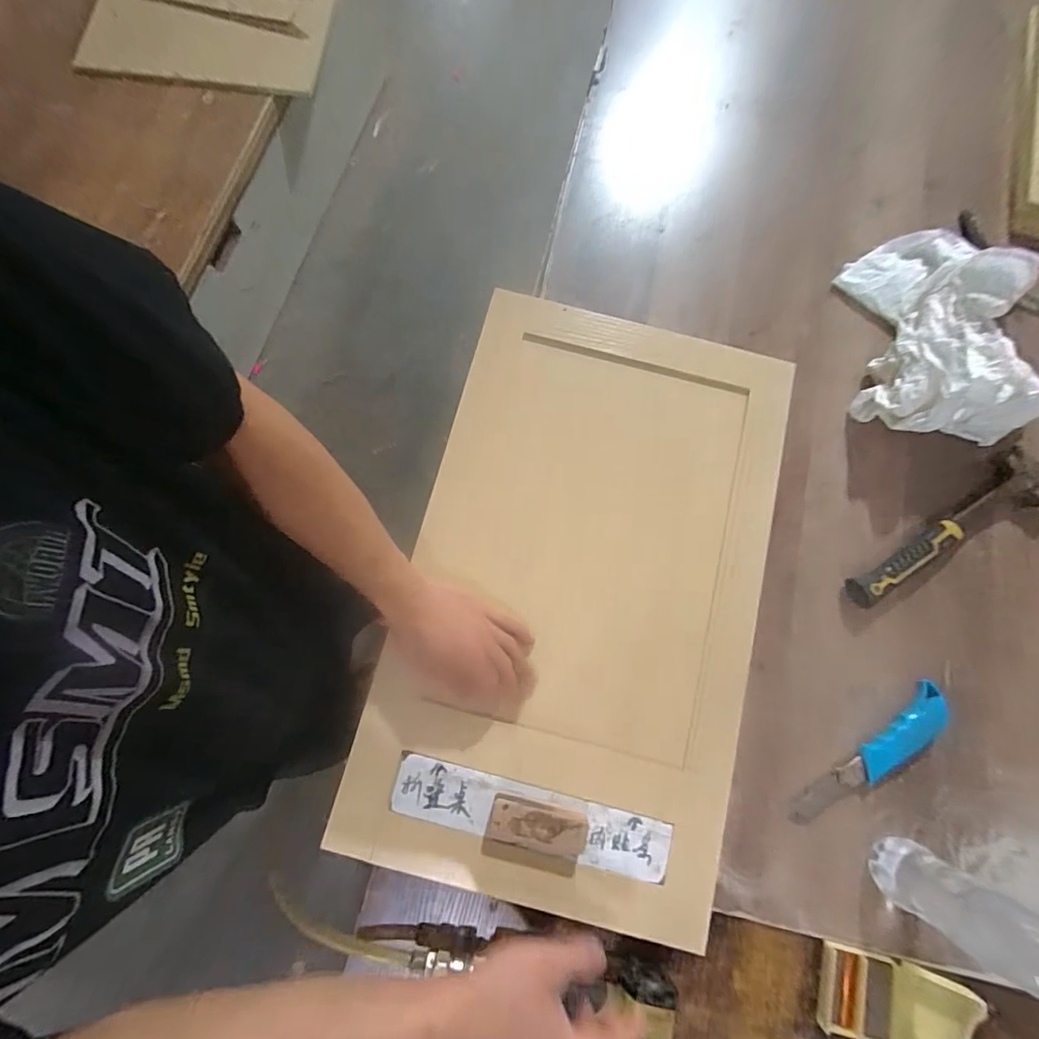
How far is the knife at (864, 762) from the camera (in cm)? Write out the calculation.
Edge pixels: (799, 824), (942, 692)
Physical span across the line of sight ≈ 20.7 cm
Span in the image = √((942 − 799)² + (824 − 692)²) = 195 px
Focal length ≈ 460 px
Depth = focal length × physical span ÷ span in the image = 460 × 20.7 ÷ 195 = 48.8 cm
